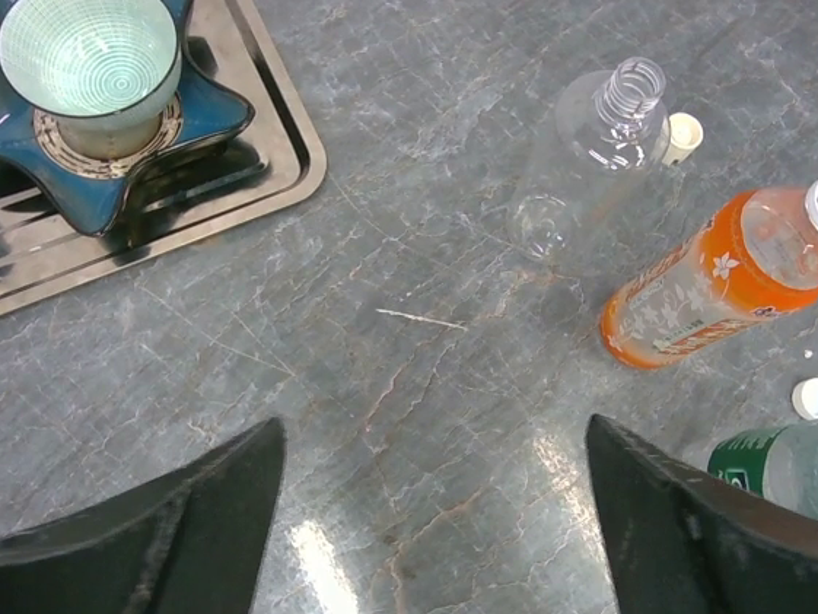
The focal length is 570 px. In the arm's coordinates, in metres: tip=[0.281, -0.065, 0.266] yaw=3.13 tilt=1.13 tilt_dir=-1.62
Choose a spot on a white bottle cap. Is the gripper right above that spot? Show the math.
White bottle cap: at (815, 397)
Going straight down, the gripper lands at: (408, 471)
Offset right in the image ≈ 0.314 m
Offset up in the image ≈ 0.056 m
Image right, in the arm's axes = (cos(yaw), sin(yaw)) = (cos(3.13), sin(3.13)) = (-1.000, 0.012)
Image up, in the arm's axes = (-sin(yaw), cos(yaw)) = (-0.012, -1.000)
Move = offset right × image right + offset up × image up = 0.314 × (-1.000, 0.012) + 0.056 × (-0.012, -1.000) = (-0.315, -0.052) m
New position = tip + move = (0.281, -0.065) + (-0.315, -0.052) = (-0.034, -0.117) m
Distance to move = √((-0.315)² + (-0.052)²) = 0.319 m
Lined up (within 0.02 m)? 0.319 ≥ 0.02, so no
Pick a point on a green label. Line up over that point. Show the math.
Green label: at (738, 460)
Going straight down, the gripper lands at: (408, 471)
Offset right in the image ≈ 0.193 m
Offset up in the image ≈ 0.002 m
Image right, in the arm's axes = (cos(yaw), sin(yaw)) = (cos(3.13), sin(3.13)) = (-1.000, 0.012)
Image up, in the arm's axes = (-sin(yaw), cos(yaw)) = (-0.012, -1.000)
Move = offset right × image right + offset up × image up = 0.193 × (-1.000, 0.012) + 0.002 × (-0.012, -1.000) = (-0.193, 0.000) m
New position = tip + move = (0.281, -0.065) + (-0.193, 0.000) = (0.088, -0.065) m
Distance to move = √((-0.193)² + 0.000²) = 0.193 m
Already lined up (within 0.02 m)? 0.193 ≥ 0.02, so no
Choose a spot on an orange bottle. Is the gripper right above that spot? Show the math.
Orange bottle: at (770, 254)
Going straight down, the gripper lands at: (408, 471)
Offset right in the image ≈ 0.158 m
Offset up in the image ≈ 0.088 m
Image right, in the arm's axes = (cos(yaw), sin(yaw)) = (cos(3.13), sin(3.13)) = (-1.000, 0.012)
Image up, in the arm's axes = (-sin(yaw), cos(yaw)) = (-0.012, -1.000)
Move = offset right × image right + offset up × image up = 0.158 × (-1.000, 0.012) + 0.088 × (-0.012, -1.000) = (-0.159, -0.086) m
New position = tip + move = (0.281, -0.065) + (-0.159, -0.086) = (0.122, -0.151) m
Distance to move = √((-0.159)² + (-0.086)²) = 0.181 m
Lined up (within 0.02 m)? 0.181 ≥ 0.02, so no
